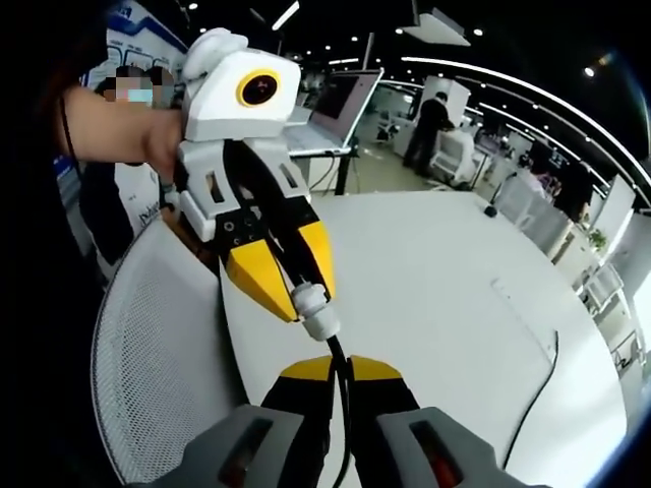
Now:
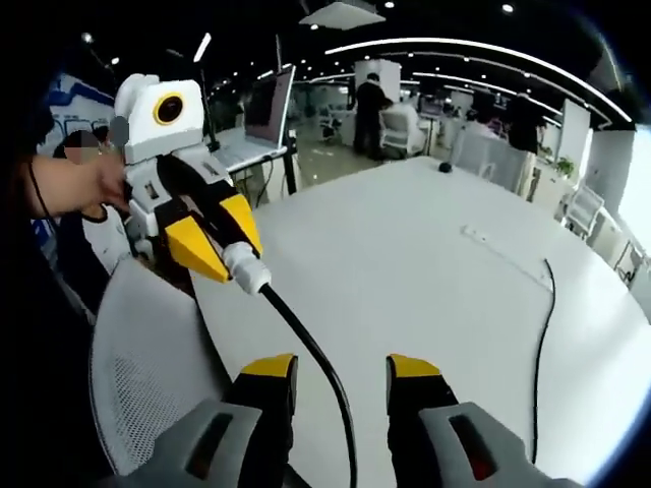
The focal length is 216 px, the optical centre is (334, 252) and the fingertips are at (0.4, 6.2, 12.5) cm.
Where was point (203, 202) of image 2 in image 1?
[278, 222]
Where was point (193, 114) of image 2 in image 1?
[284, 103]
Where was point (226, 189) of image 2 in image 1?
[305, 209]
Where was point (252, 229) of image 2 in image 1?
[328, 268]
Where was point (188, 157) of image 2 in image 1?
[264, 151]
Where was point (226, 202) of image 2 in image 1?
[305, 230]
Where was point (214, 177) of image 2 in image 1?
[292, 189]
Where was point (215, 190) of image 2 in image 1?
[293, 209]
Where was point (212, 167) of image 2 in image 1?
[290, 174]
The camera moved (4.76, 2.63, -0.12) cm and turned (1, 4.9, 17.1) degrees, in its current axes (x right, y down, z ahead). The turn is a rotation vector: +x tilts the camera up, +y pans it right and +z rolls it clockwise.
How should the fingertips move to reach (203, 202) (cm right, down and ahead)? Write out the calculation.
Same point in image 1: (278, 222)
Lens distortion: too large to triangulate
Depth ~ 13.4 cm
Right of the camera ~ -9.5 cm
Down from the camera ~ -3.6 cm
From the fingertips = (right, down, depth) - fingertips = (-9.5, -3.6, 13.4) - (0.4, 6.2, 12.5) = (-9.9, -9.8, 0.9) cm
Is that point where the fingertips would close? no
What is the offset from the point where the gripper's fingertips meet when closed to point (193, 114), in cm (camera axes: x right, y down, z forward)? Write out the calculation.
Same point in image 1: (284, 103)
Lens distortion: too large to triangulate
Depth ~ 13.1 cm
Right of the camera ~ -12.5 cm
Down from the camera ~ -12.3 cm
From the fingertips = (right, down, depth) - fingertips = (-12.5, -12.3, 13.1) - (0.4, 6.2, 12.5) = (-12.9, -18.5, 0.6) cm
Is that point where the fingertips would close? no
